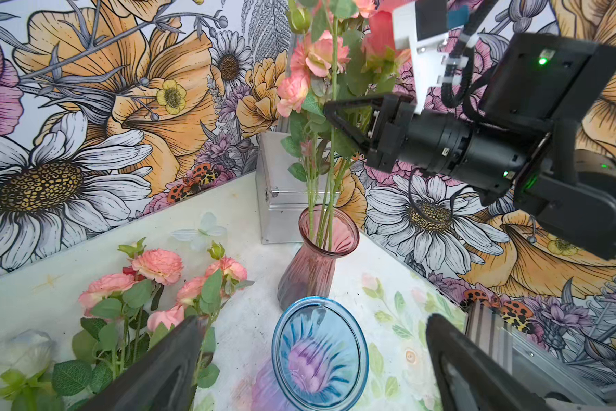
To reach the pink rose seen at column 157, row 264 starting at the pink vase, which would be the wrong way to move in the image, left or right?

right

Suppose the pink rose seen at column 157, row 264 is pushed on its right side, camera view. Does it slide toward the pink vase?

no

